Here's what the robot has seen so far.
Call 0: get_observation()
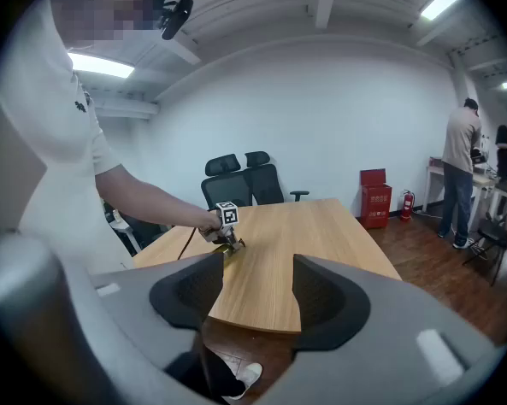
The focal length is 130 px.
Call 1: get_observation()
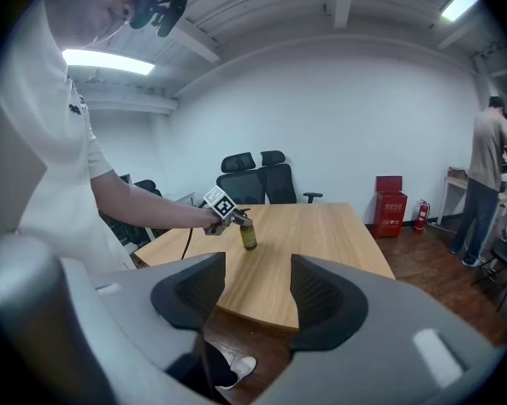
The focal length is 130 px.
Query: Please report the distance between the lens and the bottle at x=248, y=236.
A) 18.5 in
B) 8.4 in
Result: A)
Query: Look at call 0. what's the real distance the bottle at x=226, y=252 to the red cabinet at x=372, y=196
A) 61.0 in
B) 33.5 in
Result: A)
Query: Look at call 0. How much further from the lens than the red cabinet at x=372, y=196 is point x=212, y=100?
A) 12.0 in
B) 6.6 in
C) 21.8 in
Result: B)
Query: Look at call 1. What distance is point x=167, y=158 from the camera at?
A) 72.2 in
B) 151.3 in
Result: A)
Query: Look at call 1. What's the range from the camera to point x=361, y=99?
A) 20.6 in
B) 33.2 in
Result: B)
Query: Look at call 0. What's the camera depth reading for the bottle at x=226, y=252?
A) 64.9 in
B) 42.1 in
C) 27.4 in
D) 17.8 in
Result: D)
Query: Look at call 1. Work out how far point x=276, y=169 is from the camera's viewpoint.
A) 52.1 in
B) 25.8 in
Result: A)
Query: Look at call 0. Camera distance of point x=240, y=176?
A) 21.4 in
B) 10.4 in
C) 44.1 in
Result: C)
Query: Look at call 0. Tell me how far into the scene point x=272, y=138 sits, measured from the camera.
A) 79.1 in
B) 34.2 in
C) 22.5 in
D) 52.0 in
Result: D)
